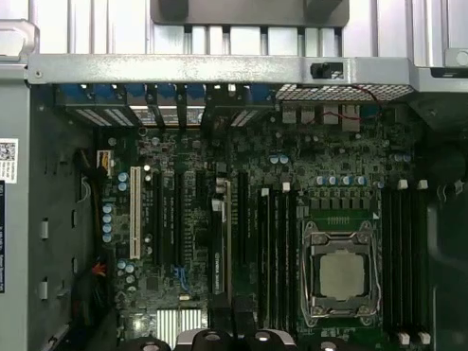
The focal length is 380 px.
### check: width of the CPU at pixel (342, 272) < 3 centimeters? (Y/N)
N

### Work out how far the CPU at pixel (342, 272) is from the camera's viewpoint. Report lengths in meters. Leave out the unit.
0.360

